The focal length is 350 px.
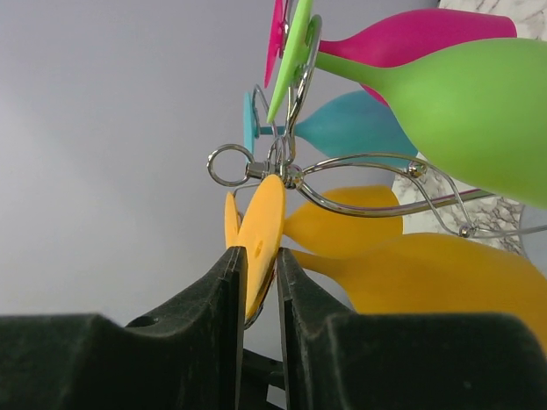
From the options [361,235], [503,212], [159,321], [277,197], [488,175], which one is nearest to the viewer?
[159,321]

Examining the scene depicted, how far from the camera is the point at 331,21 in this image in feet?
2.189

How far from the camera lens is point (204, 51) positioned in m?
0.643

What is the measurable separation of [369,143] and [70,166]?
0.571 m

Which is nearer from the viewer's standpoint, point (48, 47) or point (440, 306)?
point (440, 306)

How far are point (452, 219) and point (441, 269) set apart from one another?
0.396 m

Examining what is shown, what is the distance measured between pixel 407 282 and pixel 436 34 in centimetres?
17.6

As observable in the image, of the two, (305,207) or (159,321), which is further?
(305,207)

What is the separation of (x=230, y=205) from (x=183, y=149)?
14.93 inches

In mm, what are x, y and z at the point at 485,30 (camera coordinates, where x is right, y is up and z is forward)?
(148, 122, 238)

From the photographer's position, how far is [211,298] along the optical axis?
8.7 centimetres

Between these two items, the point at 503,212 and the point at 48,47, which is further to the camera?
the point at 48,47

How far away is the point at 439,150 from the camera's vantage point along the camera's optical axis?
0.589 ft

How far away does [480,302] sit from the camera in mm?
161

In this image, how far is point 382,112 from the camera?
31.6 centimetres

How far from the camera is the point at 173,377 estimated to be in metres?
0.052

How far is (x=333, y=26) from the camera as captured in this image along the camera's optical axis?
67.0 centimetres

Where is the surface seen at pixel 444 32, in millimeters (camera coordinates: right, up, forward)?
(119, 120, 237)

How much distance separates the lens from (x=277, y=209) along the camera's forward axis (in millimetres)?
147

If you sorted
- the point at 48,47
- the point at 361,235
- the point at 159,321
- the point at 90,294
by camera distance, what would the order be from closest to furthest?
the point at 159,321 < the point at 361,235 < the point at 48,47 < the point at 90,294

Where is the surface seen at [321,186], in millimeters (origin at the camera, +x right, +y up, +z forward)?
(103, 39, 733)

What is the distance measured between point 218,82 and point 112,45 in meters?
0.195

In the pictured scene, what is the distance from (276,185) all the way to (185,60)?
0.572m
